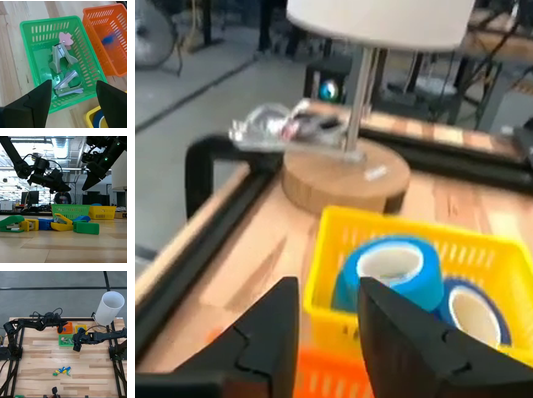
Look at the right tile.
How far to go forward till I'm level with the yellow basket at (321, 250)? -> 15.5 centimeters
